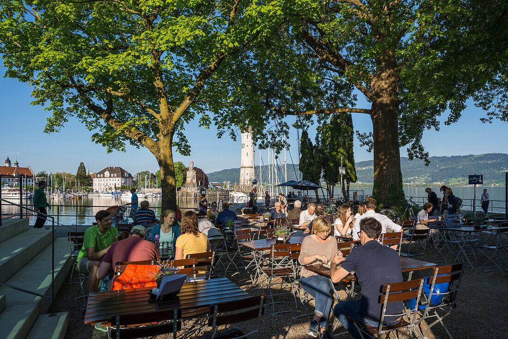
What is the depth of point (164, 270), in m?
3.693
